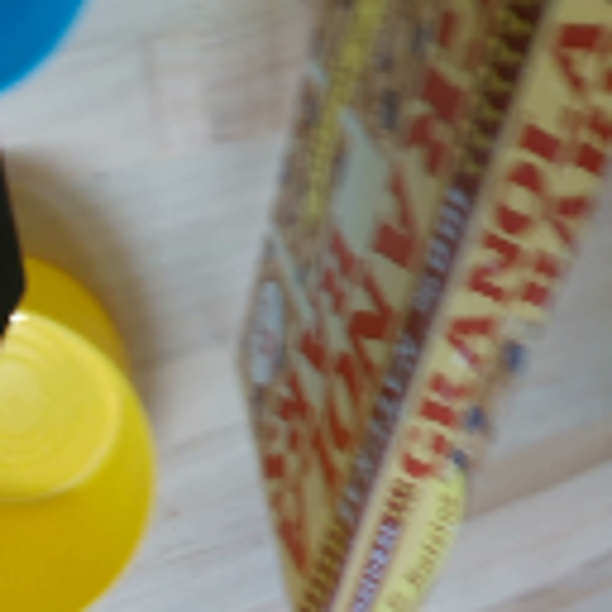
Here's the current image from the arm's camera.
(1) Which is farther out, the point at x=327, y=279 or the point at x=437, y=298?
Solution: the point at x=327, y=279
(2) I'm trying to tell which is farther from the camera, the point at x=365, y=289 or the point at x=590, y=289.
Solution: the point at x=590, y=289
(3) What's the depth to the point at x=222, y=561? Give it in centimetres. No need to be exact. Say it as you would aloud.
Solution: thirty-four centimetres
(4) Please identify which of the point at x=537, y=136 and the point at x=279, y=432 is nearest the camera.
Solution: the point at x=537, y=136
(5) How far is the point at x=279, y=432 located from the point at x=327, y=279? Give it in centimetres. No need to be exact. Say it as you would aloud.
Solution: five centimetres
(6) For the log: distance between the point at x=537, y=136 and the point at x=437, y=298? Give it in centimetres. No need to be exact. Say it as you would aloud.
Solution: four centimetres
